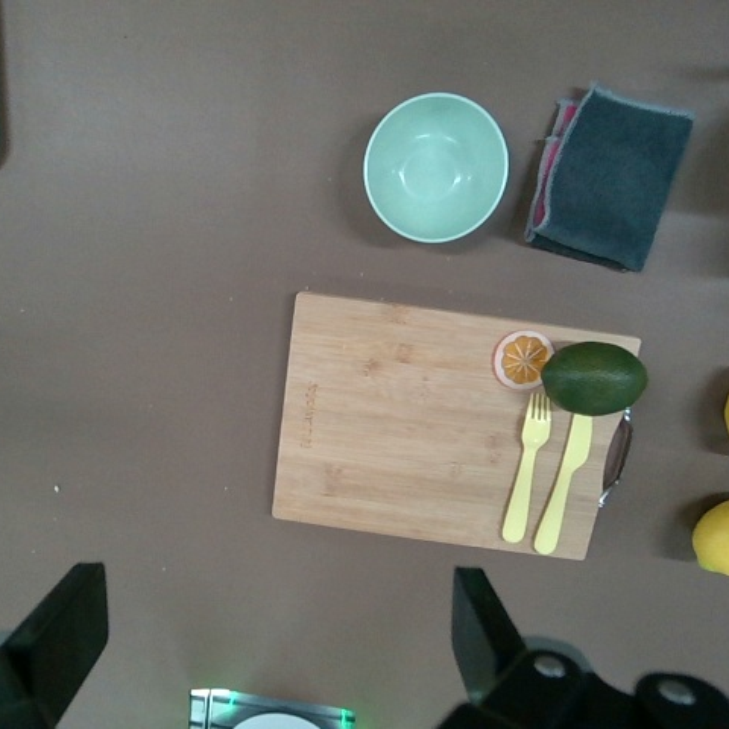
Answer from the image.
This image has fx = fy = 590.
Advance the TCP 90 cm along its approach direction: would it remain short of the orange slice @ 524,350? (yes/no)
no

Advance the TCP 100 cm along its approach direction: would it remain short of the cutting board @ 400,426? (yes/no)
no

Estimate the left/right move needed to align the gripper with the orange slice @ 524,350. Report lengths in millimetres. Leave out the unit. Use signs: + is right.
+203

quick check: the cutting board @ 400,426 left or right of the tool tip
right

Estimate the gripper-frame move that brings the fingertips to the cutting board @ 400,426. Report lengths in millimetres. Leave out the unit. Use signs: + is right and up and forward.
[+90, -47, +416]

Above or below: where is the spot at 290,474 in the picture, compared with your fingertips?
above

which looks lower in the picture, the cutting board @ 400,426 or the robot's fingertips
the robot's fingertips

